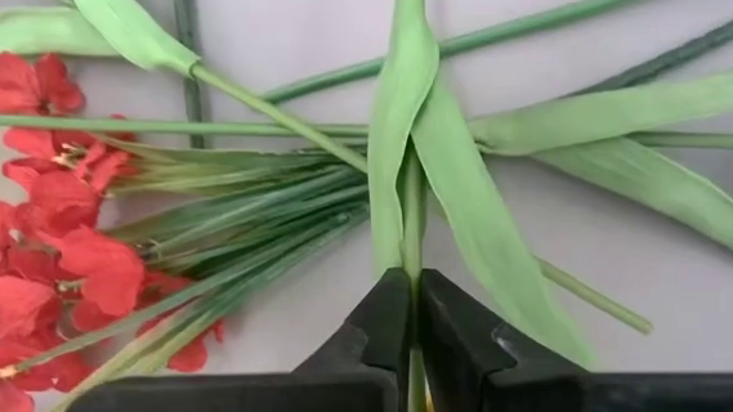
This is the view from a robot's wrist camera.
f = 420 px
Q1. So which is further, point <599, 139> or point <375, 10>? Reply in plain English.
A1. That's point <375, 10>.

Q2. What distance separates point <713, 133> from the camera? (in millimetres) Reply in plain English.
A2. 137 mm.

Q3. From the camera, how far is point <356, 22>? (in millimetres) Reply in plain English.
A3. It's roughly 163 mm from the lens.

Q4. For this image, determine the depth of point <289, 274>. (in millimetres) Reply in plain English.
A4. Roughly 160 mm from the viewpoint.

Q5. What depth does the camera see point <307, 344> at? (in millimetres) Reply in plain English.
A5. 158 mm, roughly.

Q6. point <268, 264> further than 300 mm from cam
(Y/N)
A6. N.

